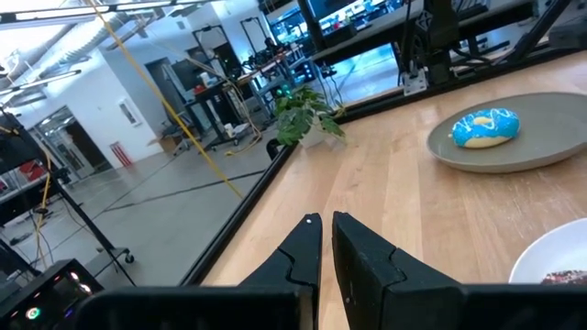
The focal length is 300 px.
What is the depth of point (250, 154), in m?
3.838
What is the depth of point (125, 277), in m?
2.344
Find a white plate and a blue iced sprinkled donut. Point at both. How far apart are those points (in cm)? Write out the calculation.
White plate: at (555, 253), depth: about 23.0 cm
Blue iced sprinkled donut: at (486, 127), depth: about 39.3 cm
Offset across the image: about 13.1 cm
Depth offset = 39.3 - 23.0 = 16.3 cm
Total distance = sqrt(offset across the image^2 + depth offset^2) = sqrt(13.1^2 + 16.3^2) = 20.9 cm
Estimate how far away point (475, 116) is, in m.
0.413
